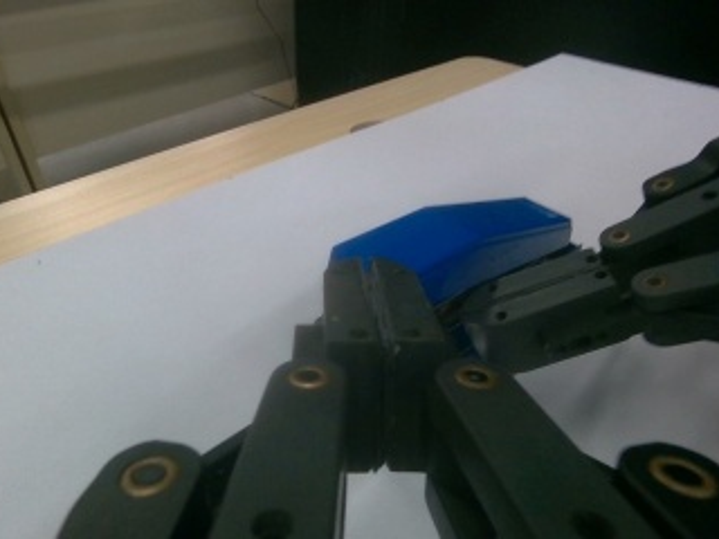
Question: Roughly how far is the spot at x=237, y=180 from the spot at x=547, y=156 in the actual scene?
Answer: Approx. 19.5 cm.

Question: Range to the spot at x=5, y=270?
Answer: Approx. 20.4 cm.

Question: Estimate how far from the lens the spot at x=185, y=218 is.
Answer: Approx. 24.3 cm.

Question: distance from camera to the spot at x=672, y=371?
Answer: Approx. 18.5 cm.

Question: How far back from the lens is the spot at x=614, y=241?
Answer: Approx. 13.7 cm.

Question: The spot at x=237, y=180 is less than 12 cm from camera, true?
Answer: No.

